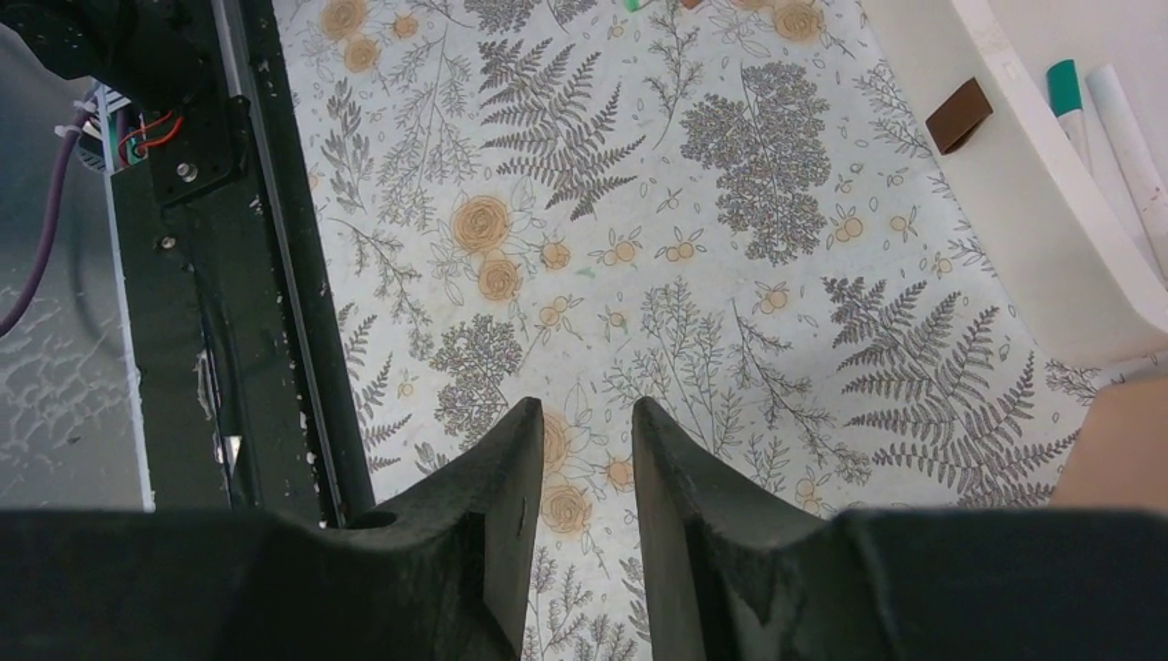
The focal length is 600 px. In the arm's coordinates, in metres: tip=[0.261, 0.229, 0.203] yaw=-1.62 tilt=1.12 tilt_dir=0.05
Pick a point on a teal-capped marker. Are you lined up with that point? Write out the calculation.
Teal-capped marker: pixel (1059, 75)
Where the gripper would land if lowered straight down: (663, 448)
Error right in the image: about 0.221 m
Error up in the image: about 0.192 m
Image right, in the arm's axes = (cos(yaw), sin(yaw)) = (cos(-1.62), sin(-1.62)) = (-0.049, -0.999)
Image up, in the arm's axes = (-sin(yaw), cos(yaw)) = (0.999, -0.049)
Move = error right * image right + error up * image up = 0.221 * (-0.049, -0.999) + 0.192 * (0.999, -0.049) = (0.181, -0.230) m
New position = tip + move = (0.261, 0.229) + (0.181, -0.230) = (0.442, -0.001) m
Length of the move = sqrt(0.181^2 + (-0.230)^2) = 0.293 m
Lined up (within 0.02 m)? 0.293 >= 0.02, so no
